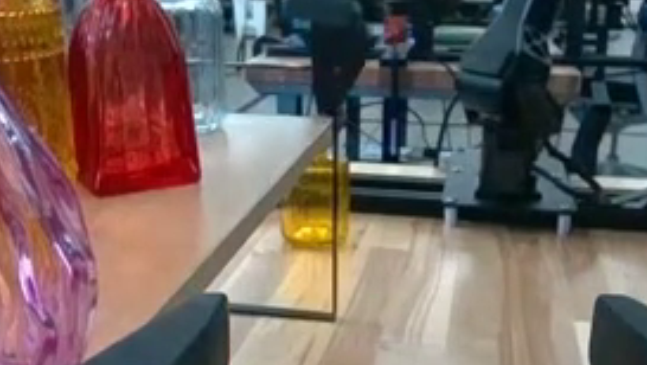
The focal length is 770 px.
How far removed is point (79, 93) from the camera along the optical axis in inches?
13.73

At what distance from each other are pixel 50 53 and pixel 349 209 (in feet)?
1.70

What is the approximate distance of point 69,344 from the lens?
6.89 inches

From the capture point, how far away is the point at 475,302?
582 millimetres

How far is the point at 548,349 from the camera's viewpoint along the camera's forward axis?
1.666 ft

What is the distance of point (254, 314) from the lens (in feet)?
1.85

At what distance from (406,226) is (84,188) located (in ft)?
1.42

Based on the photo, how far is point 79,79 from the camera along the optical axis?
347 millimetres

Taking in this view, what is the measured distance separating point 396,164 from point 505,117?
195 millimetres

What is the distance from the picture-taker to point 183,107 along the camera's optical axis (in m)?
0.36

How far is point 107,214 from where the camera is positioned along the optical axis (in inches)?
12.75

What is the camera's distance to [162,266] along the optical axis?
27.1 centimetres

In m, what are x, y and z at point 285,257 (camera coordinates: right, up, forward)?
(-0.032, -0.065, 0.670)

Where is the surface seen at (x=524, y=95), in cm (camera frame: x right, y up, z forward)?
(18.6, 8.0, 70.5)

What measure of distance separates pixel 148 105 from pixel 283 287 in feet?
0.93

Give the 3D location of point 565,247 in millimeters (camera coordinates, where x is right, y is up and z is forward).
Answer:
(219, -59, 686)
